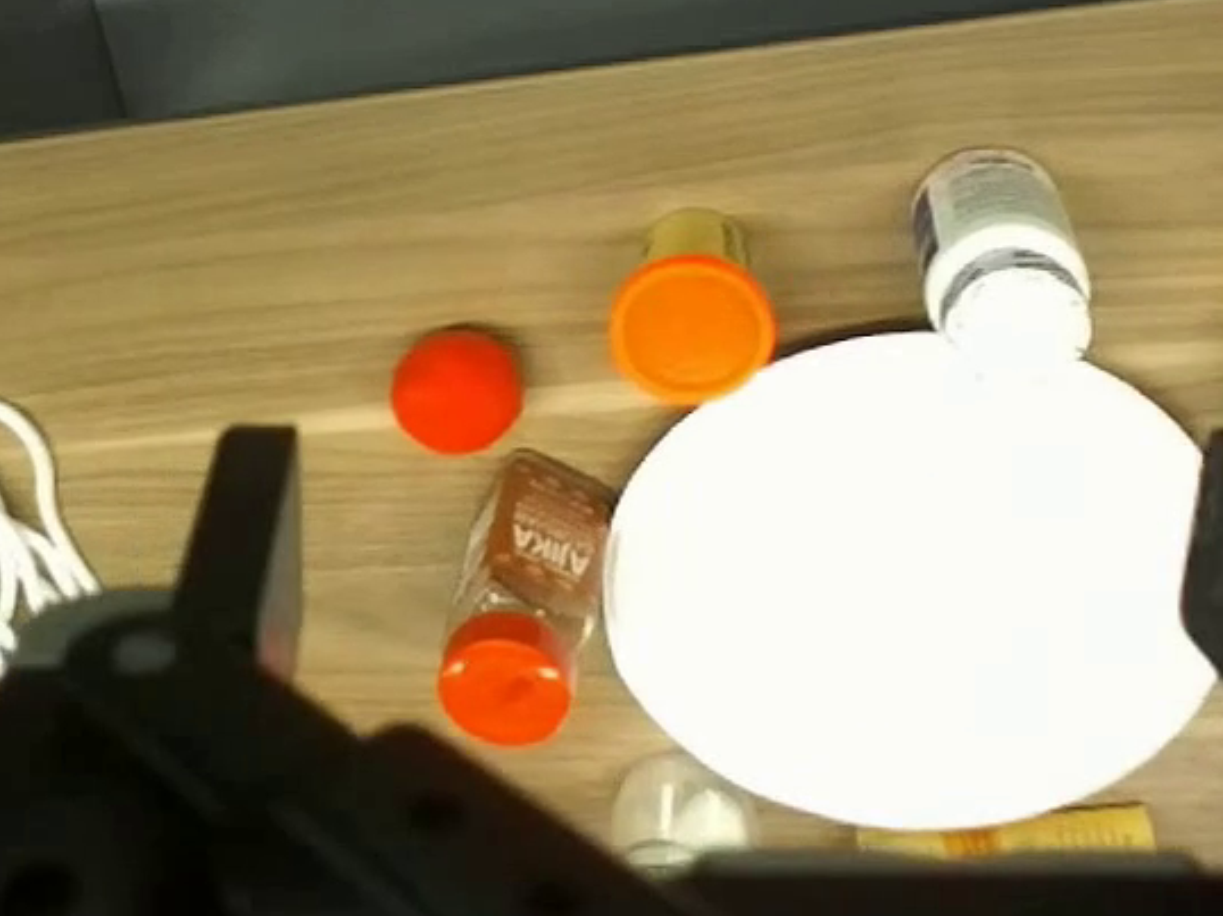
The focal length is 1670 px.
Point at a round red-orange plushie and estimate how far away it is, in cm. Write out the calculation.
Location: (458, 389)
Opposite edges: (392, 390), (526, 390)
Apparent span = 526 − 392 = 134 px
Real span ≈ 4.6 cm
Distance = focal length × real span ÷ apparent span = 1670 × 4.6 ÷ 134 = 57.3 cm
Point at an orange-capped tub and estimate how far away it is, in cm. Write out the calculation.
Location: (689, 328)
Opposite edges: (606, 345), (755, 276)
Apparent span = √((755 − 606)² + (345 − 276)²) = 164 px
Real span ≈ 5.2 cm
Distance = focal length × real span ÷ apparent span = 1670 × 5.2 ÷ 164 = 53.0 cm
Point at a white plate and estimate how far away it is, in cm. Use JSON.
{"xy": [908, 612], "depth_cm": 62.0}
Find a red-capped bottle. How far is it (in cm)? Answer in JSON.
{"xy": [535, 553], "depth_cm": 56.3}
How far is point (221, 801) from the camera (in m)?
0.096
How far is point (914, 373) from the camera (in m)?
0.556
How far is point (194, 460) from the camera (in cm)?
65.1
